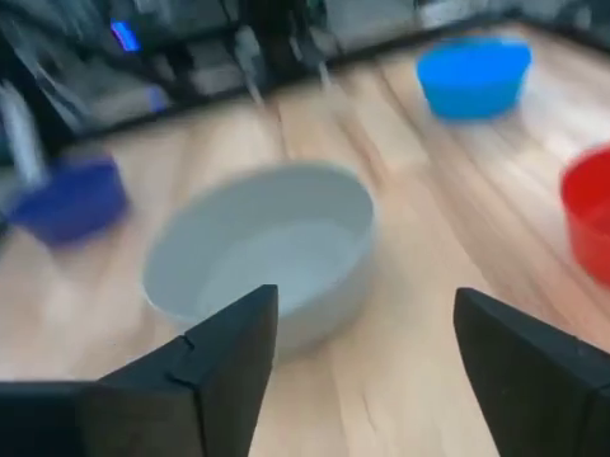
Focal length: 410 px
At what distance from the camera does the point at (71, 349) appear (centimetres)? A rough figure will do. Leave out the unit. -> 32
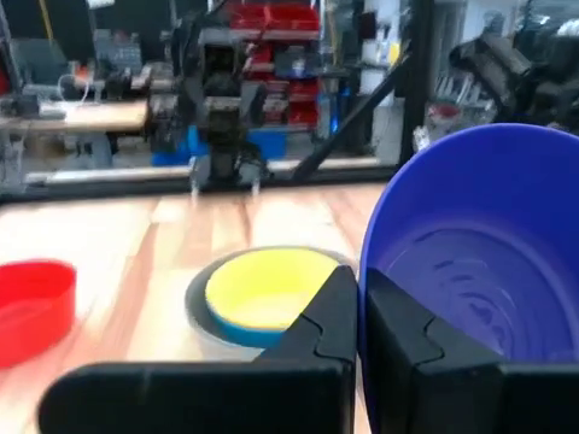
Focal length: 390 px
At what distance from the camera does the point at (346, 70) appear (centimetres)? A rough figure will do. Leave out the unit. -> 357
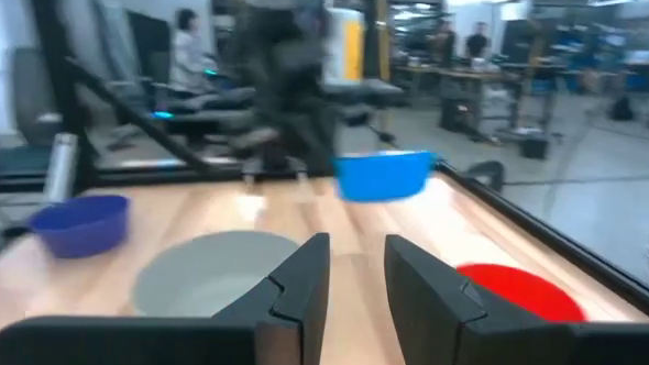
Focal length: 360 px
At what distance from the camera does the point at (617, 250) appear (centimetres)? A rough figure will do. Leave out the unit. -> 207
